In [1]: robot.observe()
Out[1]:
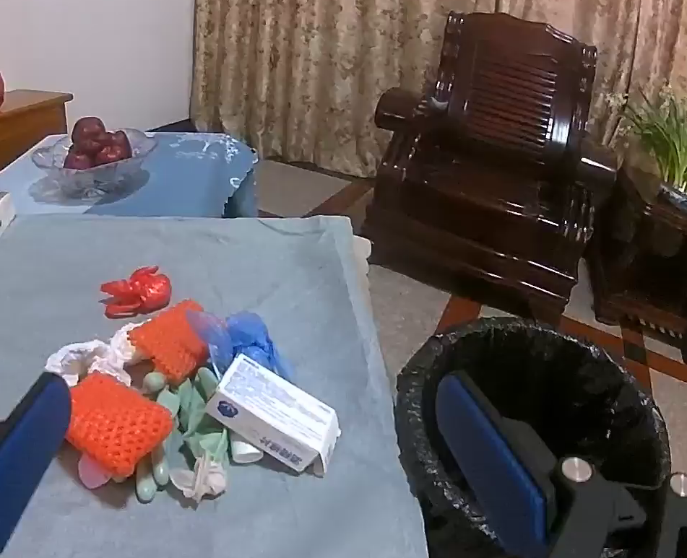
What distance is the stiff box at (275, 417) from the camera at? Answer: About 0.35 metres
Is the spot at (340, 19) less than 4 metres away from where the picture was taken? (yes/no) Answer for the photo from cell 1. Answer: Yes
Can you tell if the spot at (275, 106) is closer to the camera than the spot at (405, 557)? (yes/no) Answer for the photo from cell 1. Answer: No
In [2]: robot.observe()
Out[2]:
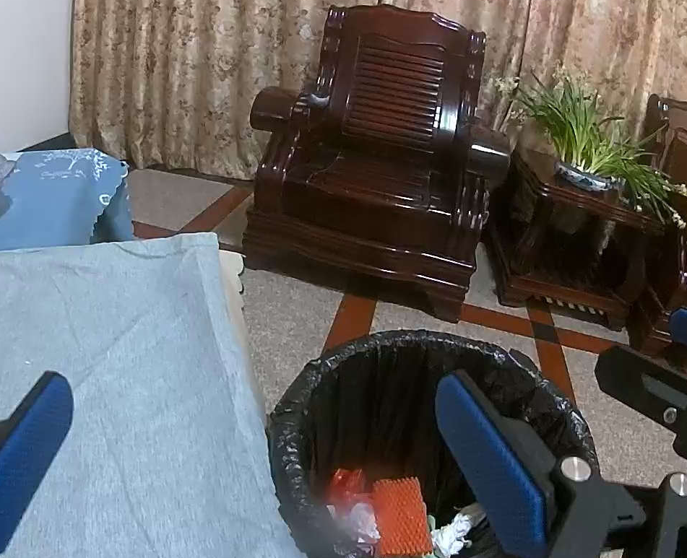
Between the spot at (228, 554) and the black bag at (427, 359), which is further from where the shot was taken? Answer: The black bag at (427, 359)
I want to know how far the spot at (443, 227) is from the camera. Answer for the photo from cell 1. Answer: About 1.49 metres
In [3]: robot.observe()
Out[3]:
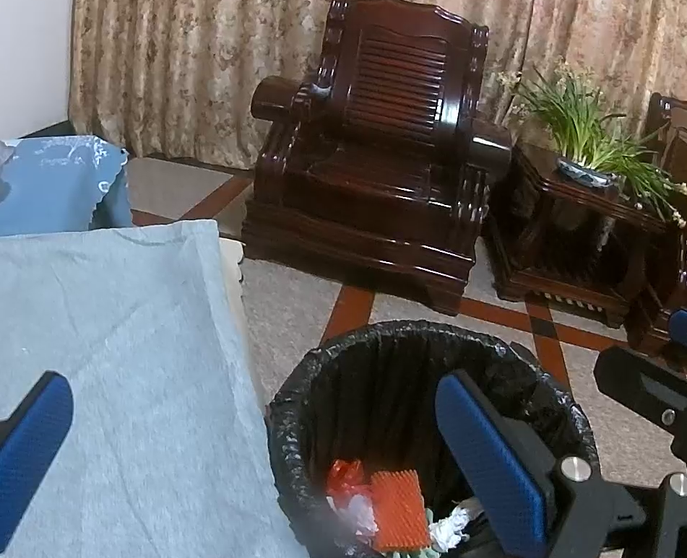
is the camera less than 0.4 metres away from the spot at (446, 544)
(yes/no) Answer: No
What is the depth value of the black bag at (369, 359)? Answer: About 0.50 metres
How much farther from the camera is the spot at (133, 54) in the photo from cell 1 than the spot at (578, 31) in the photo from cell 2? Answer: 0.40 metres
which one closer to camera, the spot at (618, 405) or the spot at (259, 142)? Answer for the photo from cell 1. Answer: The spot at (618, 405)
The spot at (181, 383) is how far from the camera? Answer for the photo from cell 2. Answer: About 0.43 metres
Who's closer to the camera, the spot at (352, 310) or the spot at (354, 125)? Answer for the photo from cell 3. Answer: The spot at (352, 310)
